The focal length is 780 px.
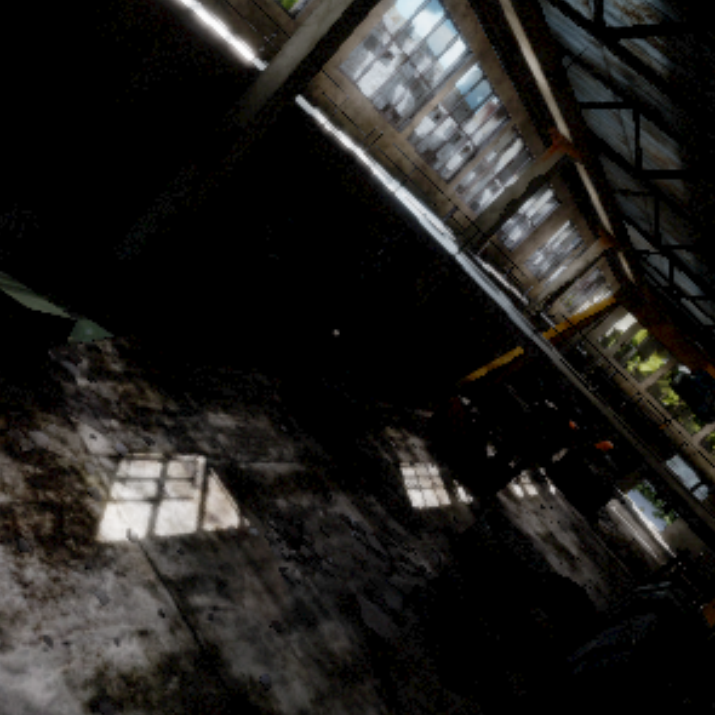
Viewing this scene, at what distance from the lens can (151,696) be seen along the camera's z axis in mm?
6570

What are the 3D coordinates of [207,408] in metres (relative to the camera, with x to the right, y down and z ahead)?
(-2.35, 0.81, 11.84)

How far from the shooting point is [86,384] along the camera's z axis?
9.64 m

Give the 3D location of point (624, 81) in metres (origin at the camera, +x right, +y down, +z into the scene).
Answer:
(6.44, -6.69, 19.81)

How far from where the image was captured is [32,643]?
237 inches

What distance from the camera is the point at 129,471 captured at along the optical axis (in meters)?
8.93

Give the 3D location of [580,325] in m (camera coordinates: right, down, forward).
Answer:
(8.15, -1.08, 29.41)

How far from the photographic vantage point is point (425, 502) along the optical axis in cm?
1663

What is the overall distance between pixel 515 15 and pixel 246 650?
12.2m

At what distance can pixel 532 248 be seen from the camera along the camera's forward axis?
3297 centimetres

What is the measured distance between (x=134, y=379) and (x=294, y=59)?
18.1 feet

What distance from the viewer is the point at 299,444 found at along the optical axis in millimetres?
13623

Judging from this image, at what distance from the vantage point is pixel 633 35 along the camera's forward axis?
13544 mm

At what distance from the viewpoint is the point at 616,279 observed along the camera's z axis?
44670mm

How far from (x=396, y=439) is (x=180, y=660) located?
38.3ft
